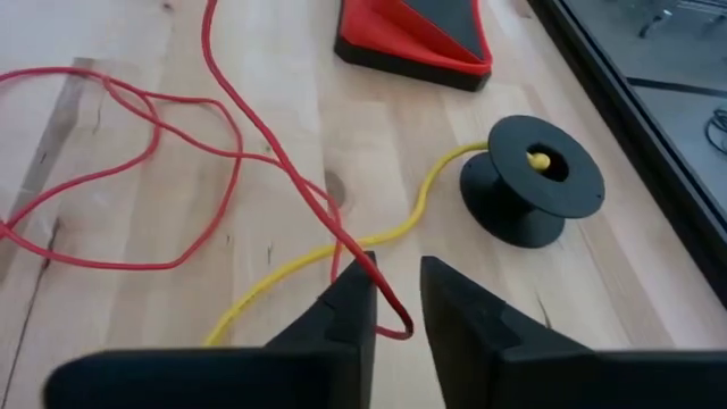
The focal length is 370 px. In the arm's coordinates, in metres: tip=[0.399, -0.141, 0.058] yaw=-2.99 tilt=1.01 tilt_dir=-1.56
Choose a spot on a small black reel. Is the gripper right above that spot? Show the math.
Small black reel: at (520, 199)
Spot straight below the gripper: (357, 331)
Gap right in the image ≈ 0.072 m
Gap up in the image ≈ 0.058 m
Image right, in the arm's axes = (cos(yaw), sin(yaw)) = (cos(-2.99), sin(-2.99)) = (-0.989, -0.151)
Image up, in the arm's axes = (-sin(yaw), cos(yaw)) = (0.151, -0.989)
Move = gap right × image right + gap up × image up = 0.072 × (-0.989, -0.151) + 0.058 × (0.151, -0.989) = (-0.062, -0.068) m
New position = tip + move = (0.399, -0.141) + (-0.062, -0.068) = (0.337, -0.209) m
Distance to move = √((-0.062)² + (-0.068)²) = 0.092 m
Lined up (within 0.02 m)? 0.092 ≥ 0.02, so no
